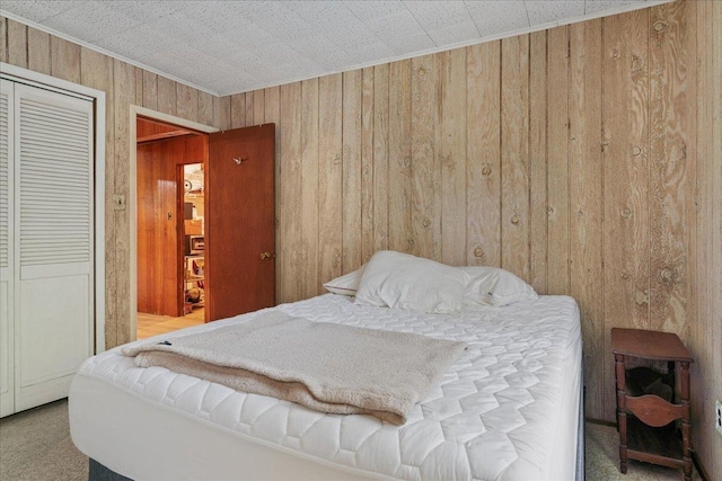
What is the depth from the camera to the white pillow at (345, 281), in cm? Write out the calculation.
Edges: (322, 286), (366, 265)
True size across the line of sight ≈ 32.8 cm
Apparent size = √((366 - 322)² + (286 - 265)²) = 49 px
Focal length ≈ 410 px
Depth = focal length × true size / apparent size = 410 × 32.8 / 49 = 274.4 cm
